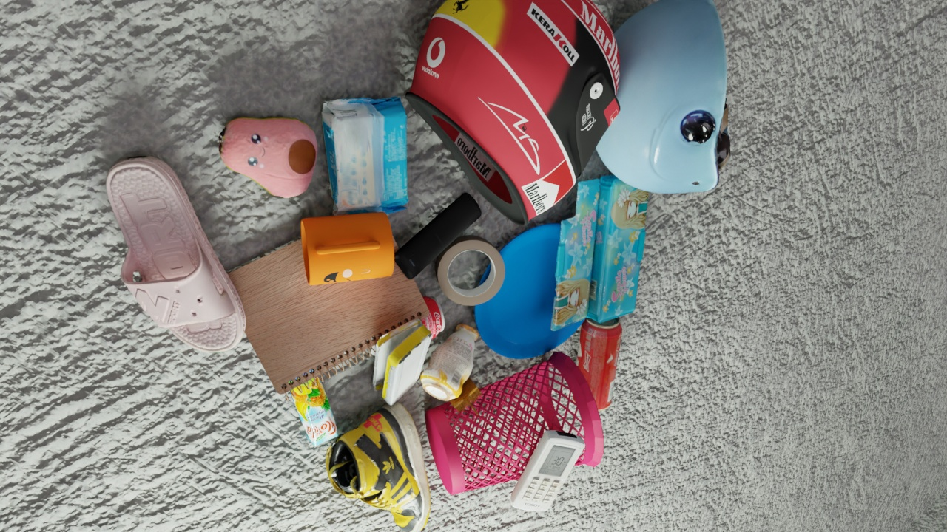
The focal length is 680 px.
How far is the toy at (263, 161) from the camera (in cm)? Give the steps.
Edge pixels: (219, 150), (317, 150)
Real span parallel to the image plane: about 10.8 cm
Apparent span = 317 - 219 = 98 px
Depth = focal length * real span / apparent span = 680 * 10.8 / 98 = 74.9 cm
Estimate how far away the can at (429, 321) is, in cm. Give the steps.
Edge pixels: (378, 347), (430, 297)
Real span parallel to the image plane: about 9.8 cm
Apparent span = sqrt((430 - 378)^2 + (347 - 297)^2) = 72 px
Depth = focal length * real span / apparent span = 680 * 9.8 / 72 = 92.6 cm
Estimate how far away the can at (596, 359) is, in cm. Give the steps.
Edge pixels: (611, 320), (603, 409)
Real span parallel to the image plane: about 14.9 cm
Apparent span = sqrt((611 - 603)^2 + (409 - 320)^2) = 89 px
Depth = focal length * real span / apparent span = 680 * 14.9 / 89 = 113.8 cm
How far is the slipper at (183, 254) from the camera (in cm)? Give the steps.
Edge pixels: (116, 163), (213, 350)
Real span parallel to the image plane: about 22.6 cm
Apparent span = sqrt((213 - 116)^2 + (350 - 163)^2) = 211 px
Depth = focal length * real span / apparent span = 680 * 22.6 / 211 = 72.8 cm
